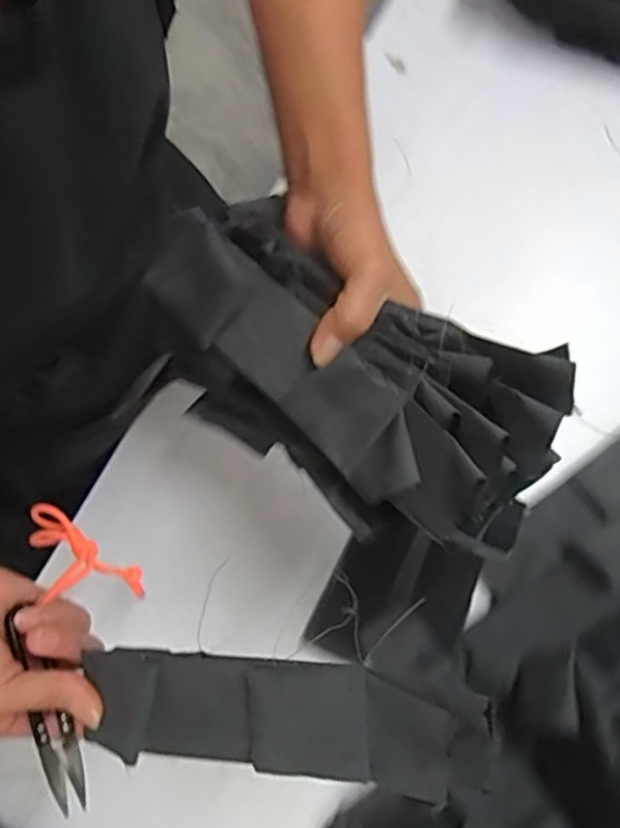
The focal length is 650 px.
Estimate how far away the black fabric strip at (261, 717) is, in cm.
28.9
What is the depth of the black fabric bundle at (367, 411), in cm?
33.5
